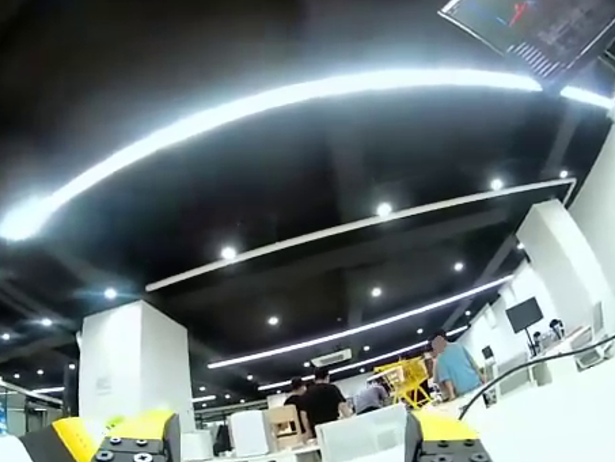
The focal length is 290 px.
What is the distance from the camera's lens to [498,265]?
482.7 cm

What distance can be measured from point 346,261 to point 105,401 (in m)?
3.365

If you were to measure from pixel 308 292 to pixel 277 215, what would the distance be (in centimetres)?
153.4

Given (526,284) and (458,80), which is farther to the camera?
(526,284)

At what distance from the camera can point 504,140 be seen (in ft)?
8.985

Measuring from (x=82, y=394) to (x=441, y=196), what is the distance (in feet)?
15.699

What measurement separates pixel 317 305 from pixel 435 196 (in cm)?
240.3

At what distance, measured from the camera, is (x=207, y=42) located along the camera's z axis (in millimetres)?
1615

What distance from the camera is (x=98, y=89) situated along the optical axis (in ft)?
4.999

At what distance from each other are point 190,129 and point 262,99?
0.462m

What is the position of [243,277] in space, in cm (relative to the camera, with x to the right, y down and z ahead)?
(-80.8, 58.7, 354.4)

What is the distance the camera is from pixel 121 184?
2183mm

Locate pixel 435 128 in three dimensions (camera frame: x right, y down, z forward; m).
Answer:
(1.276, -1.073, 2.571)

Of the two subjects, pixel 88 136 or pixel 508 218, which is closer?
pixel 88 136

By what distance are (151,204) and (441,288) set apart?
4900mm

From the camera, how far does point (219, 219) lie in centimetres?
285.2

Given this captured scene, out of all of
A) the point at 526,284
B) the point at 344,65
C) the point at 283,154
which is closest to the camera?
the point at 344,65

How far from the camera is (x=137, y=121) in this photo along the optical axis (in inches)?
72.77

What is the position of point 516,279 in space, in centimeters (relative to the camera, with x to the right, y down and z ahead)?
(458.5, 82.4, 500.0)

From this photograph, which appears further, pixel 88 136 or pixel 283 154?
pixel 283 154

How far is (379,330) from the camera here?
5.373 m

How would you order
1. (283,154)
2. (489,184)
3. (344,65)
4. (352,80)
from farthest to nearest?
(489,184), (283,154), (344,65), (352,80)

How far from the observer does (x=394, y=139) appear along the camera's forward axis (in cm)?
261.9
